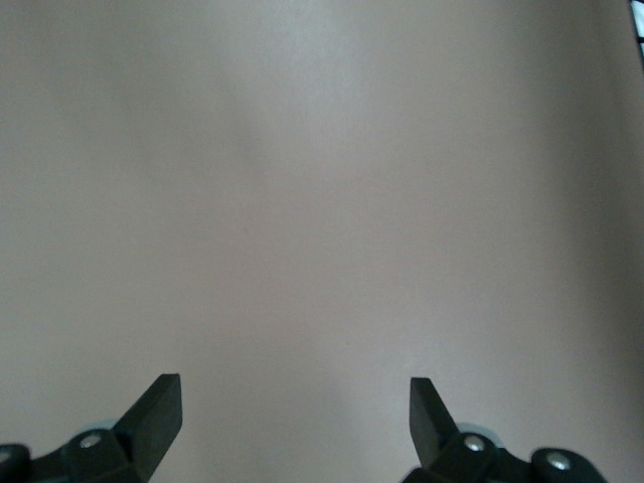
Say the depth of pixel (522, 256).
39.4cm.
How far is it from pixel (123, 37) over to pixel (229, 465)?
43.6cm.
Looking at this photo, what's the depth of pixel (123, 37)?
36.6cm.
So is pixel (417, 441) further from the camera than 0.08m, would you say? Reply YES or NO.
YES.
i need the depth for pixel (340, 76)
37.6cm.
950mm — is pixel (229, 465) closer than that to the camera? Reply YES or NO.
YES.
